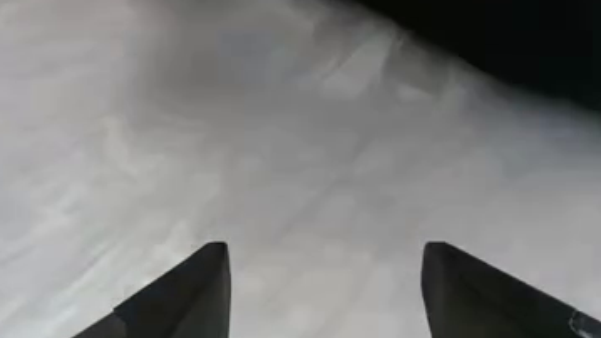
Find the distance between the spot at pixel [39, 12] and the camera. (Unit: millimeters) Approx. 211 millimeters
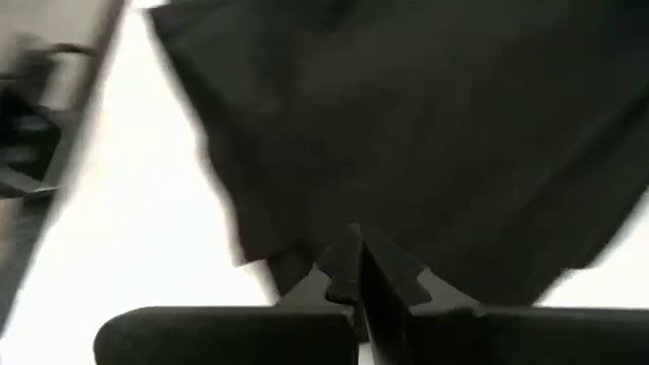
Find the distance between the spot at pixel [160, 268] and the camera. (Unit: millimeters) Approx. 166 millimeters
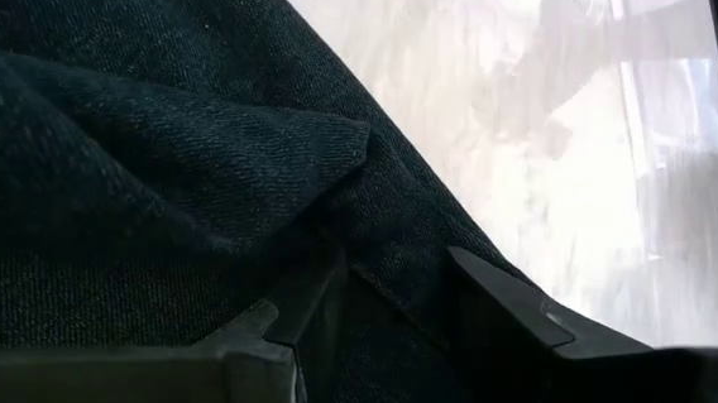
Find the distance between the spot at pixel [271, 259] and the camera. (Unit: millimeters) Approx. 97 millimeters
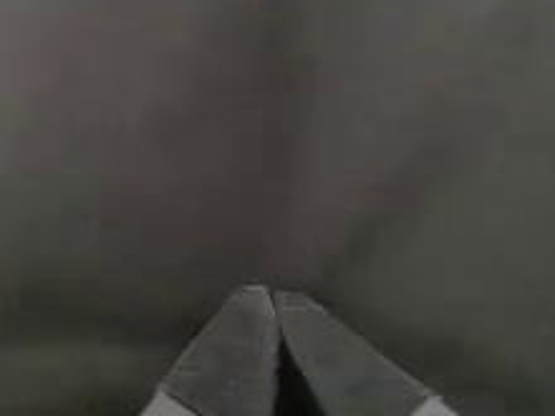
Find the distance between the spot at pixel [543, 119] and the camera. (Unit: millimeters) Approx. 132 millimeters
